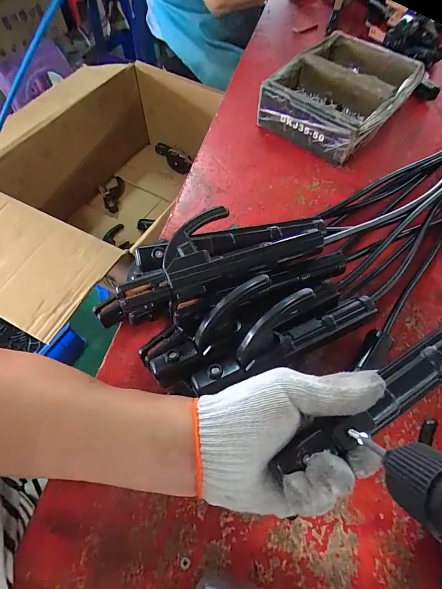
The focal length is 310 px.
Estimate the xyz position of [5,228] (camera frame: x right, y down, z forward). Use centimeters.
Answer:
(-36.0, -11.0, 52.5)

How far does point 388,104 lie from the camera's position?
47.2cm

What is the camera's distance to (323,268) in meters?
0.341

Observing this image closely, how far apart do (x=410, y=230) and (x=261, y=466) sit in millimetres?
354

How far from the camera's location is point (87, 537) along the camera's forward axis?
0.869ft

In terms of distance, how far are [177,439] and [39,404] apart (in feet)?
0.354

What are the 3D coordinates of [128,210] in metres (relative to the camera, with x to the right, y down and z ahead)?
(-0.244, -0.221, 0.824)

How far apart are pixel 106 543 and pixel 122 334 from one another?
0.608ft

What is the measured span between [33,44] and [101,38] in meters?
0.822

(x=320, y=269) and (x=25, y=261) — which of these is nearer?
(x=320, y=269)

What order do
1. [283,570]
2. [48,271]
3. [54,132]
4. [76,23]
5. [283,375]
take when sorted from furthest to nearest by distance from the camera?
[76,23] > [54,132] > [48,271] > [283,570] > [283,375]

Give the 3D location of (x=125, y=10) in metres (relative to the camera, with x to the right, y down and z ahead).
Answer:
(-0.411, -1.219, 1.344)

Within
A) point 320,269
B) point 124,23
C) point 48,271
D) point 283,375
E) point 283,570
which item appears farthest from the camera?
point 124,23

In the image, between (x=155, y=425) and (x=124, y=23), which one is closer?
(x=155, y=425)

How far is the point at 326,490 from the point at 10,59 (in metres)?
1.535

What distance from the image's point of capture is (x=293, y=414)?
210 millimetres

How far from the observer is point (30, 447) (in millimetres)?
235

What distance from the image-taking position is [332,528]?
0.272 m

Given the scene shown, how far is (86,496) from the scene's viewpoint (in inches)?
10.94

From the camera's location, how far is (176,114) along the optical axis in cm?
86.1

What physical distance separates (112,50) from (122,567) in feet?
7.308

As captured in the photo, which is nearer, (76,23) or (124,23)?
(124,23)

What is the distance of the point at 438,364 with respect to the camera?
233mm
